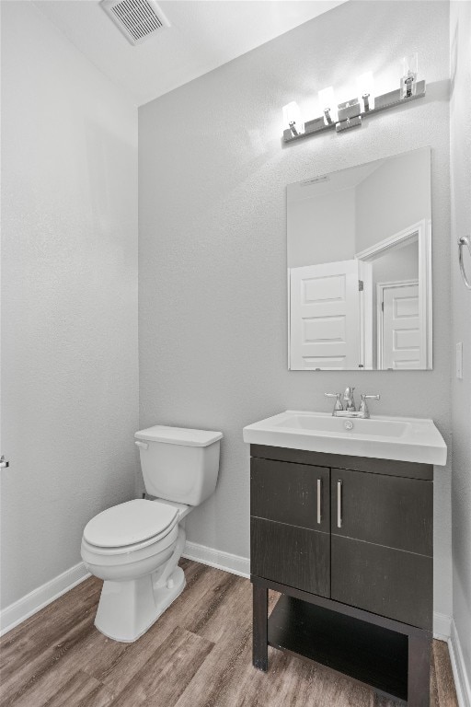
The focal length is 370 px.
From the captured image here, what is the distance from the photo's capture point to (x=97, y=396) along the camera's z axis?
82.7 inches

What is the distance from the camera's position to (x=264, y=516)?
1.40 metres

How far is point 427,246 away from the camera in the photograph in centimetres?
156

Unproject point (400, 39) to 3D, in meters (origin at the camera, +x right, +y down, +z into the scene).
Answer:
(0.72, -1.36, 1.61)

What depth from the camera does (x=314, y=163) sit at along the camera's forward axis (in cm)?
182

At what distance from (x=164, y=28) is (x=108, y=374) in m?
1.83

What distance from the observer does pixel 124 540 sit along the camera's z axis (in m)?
1.49

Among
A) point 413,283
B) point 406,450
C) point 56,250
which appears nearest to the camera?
point 406,450

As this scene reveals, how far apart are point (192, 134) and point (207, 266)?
801mm

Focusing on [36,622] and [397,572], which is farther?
[36,622]

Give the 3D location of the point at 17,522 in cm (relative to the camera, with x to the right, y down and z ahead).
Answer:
(-99, 76, 167)

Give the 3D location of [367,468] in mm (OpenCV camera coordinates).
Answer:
(437, 379, 1226)

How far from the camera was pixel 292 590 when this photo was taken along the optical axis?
1351 mm

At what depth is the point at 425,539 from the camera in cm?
114

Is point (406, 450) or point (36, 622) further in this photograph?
point (36, 622)

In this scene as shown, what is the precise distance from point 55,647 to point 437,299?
2116 millimetres

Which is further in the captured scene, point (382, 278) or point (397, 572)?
point (382, 278)

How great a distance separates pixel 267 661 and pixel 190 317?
162 cm

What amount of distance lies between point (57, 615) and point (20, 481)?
64cm

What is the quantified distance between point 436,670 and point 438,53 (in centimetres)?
243

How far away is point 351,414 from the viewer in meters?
1.64

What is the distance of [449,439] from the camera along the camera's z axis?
60.1 inches

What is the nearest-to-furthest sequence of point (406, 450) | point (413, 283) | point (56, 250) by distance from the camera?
point (406, 450) → point (413, 283) → point (56, 250)
